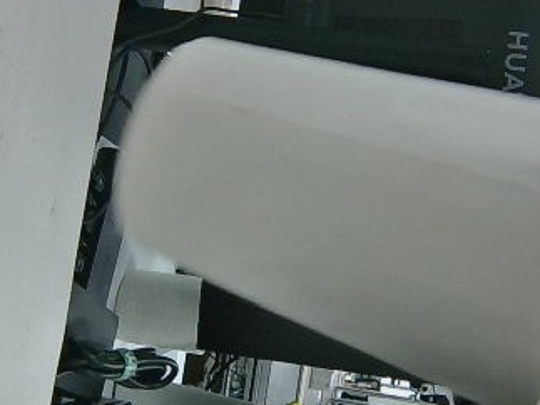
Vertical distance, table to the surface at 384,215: 19.4 cm
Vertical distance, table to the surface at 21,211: 0.0 cm
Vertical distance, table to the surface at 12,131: 0.0 cm
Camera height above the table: 19.6 cm
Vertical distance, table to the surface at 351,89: 18.7 cm
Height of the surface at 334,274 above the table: 18.8 cm
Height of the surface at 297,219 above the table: 18.2 cm
